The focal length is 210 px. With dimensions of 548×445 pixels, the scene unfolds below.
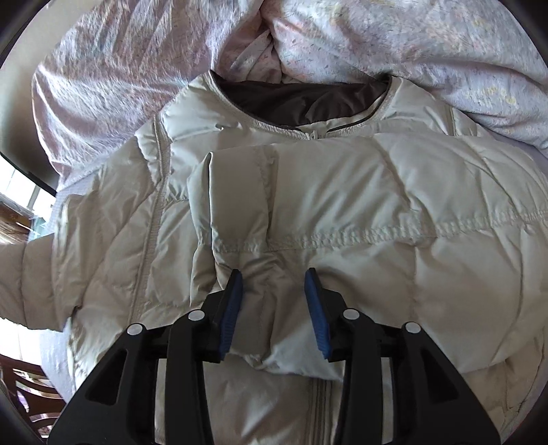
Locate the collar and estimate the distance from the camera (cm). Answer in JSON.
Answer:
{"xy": [301, 99], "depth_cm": 18.4}

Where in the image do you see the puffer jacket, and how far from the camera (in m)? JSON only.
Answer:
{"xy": [308, 212], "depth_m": 0.122}

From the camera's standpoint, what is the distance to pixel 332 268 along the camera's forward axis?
11.1cm

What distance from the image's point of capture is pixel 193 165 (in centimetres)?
18.0

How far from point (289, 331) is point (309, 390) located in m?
0.042

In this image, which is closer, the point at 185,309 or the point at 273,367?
the point at 273,367

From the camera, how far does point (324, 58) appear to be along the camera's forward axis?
16.4cm

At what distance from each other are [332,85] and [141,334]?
24.8 cm

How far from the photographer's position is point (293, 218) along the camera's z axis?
12.3 centimetres

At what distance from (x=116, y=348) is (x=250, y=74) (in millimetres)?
256

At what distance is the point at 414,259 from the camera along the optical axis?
101mm

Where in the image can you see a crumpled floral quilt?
(411, 45)

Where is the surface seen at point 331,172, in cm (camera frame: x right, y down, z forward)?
(3.6, -3.2, 12.7)

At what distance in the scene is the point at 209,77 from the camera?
17.3 cm

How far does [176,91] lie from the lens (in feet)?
0.657

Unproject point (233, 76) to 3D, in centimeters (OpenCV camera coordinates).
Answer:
(-4.4, -16.2, 19.0)

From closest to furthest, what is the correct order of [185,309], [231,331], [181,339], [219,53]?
[181,339]
[231,331]
[185,309]
[219,53]

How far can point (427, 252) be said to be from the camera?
3.96 inches

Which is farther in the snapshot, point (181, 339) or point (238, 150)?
point (238, 150)

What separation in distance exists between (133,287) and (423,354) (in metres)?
0.193
